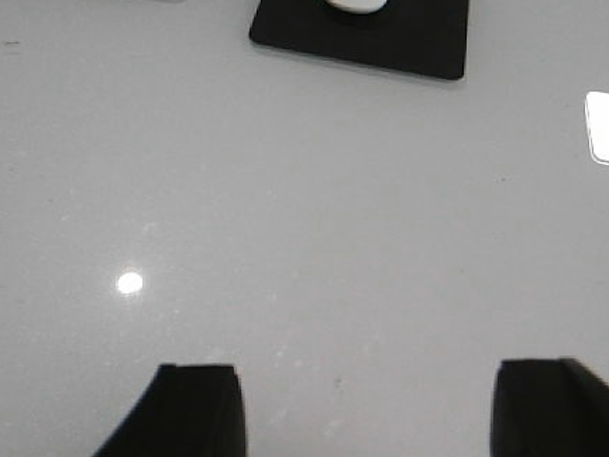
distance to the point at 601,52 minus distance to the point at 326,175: 10 centimetres
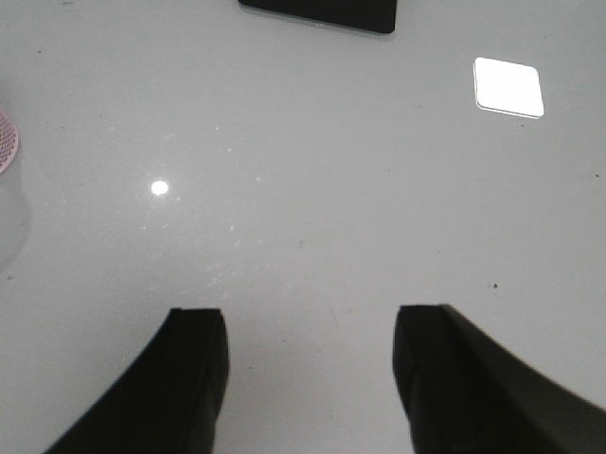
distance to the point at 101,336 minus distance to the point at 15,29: -12 centimetres
